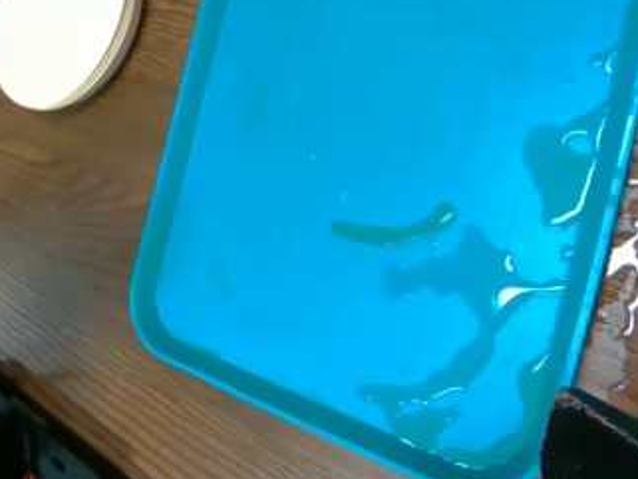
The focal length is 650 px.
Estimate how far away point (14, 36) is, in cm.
62.4
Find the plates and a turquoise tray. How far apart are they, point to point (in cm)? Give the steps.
Plates: at (66, 8), depth ≈ 59.8 cm
Turquoise tray: at (418, 148), depth ≈ 39.6 cm
Offset across the image ≈ 30.2 cm
Depth offset = 59.8 − 39.6 = 20.2 cm
Straight-line distance = √(offset across the image² + depth offset²) = √(30.2² + 20.2²) = 36.3 cm
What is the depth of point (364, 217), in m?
0.409
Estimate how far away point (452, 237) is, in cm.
37.5
